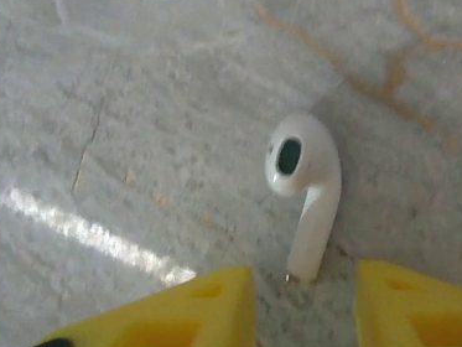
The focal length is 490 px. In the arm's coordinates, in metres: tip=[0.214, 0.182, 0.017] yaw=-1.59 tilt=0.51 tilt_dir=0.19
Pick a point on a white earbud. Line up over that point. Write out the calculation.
White earbud: at (302, 158)
Going straight down, the gripper lands at: (308, 279)
Error right in the image ≈ 0.001 m
Error up in the image ≈ 0.026 m
Image right, in the arm's axes = (cos(yaw), sin(yaw)) = (cos(-1.59), sin(-1.59)) = (-0.019, -1.000)
Image up, in the arm's axes = (-sin(yaw), cos(yaw)) = (1.000, -0.019)
Move = error right × image right + error up × image up = 0.001 × (-0.019, -1.000) + 0.026 × (1.000, -0.019) = (0.026, -0.001) m
Target = tip + move = (0.214, 0.182) + (0.026, -0.001) = (0.240, 0.181) m
Length of the move = √(0.026² + (-0.001)²) = 0.026 m
Lined up before the move (within 0.02 m)? 0.026 ≥ 0.02, so no
